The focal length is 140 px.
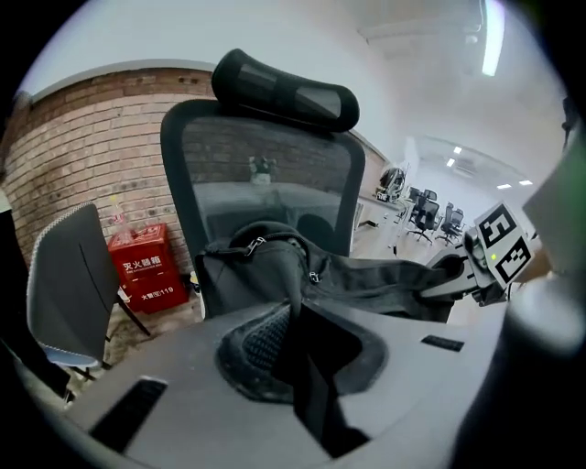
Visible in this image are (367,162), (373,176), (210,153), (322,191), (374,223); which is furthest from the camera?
(374,223)

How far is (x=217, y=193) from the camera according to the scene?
0.757 ft

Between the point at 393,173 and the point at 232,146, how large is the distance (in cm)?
179.2

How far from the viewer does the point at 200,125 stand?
183 millimetres

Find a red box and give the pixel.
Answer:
[141,268]

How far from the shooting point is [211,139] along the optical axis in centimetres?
20.1

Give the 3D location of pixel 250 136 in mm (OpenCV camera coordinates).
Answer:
(-86, -193, 234)

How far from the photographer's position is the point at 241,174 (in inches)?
9.62

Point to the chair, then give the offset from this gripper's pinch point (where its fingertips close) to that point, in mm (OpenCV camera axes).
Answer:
(266,182), offset (-64, -159, 165)

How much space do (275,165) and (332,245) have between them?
0.893ft

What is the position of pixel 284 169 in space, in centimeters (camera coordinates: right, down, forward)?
(-2.1, -14.1, 28.6)

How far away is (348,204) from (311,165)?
16.6 cm

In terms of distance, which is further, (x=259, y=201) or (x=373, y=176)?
(x=373, y=176)

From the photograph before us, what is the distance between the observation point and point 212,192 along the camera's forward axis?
226 millimetres

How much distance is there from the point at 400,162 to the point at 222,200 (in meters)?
3.47

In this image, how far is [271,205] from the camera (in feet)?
0.95

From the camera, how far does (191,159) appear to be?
0.630 ft

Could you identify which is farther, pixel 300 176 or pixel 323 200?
pixel 323 200

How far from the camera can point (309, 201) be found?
1.098 feet
